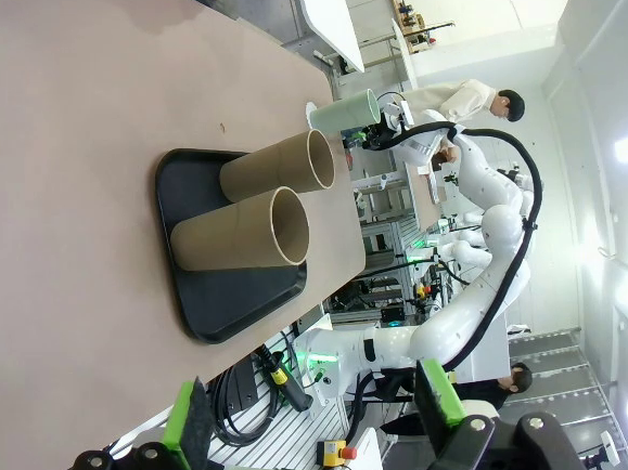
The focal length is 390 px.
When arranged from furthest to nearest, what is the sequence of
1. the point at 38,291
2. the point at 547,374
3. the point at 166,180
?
the point at 547,374, the point at 166,180, the point at 38,291

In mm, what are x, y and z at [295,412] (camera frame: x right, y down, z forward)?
(-49, 458, 945)

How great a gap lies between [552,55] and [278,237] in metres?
3.883

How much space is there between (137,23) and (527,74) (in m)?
4.019

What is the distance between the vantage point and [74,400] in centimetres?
30.3

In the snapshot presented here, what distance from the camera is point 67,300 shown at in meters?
0.320

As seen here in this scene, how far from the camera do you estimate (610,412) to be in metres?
2.881

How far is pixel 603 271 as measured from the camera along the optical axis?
10.373 feet

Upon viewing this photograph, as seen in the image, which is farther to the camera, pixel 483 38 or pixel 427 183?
pixel 483 38

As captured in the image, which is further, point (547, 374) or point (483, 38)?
point (547, 374)

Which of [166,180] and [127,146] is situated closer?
[127,146]

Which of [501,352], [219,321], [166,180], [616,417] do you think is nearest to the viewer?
[166,180]

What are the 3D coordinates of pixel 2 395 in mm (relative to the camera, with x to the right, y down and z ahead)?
(-264, 137, 236)

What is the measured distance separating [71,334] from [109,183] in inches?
6.42

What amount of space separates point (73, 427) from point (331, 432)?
963 millimetres

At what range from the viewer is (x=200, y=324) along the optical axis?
48.1 cm

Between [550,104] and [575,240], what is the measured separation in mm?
1549

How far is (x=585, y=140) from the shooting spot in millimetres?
3115

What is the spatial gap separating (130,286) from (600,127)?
377.6cm

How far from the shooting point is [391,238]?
2.564m

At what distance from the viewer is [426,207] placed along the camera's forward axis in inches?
90.53

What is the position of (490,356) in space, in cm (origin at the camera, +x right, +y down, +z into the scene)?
(118.7, 82.4, 237.8)

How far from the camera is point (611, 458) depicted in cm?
55.0
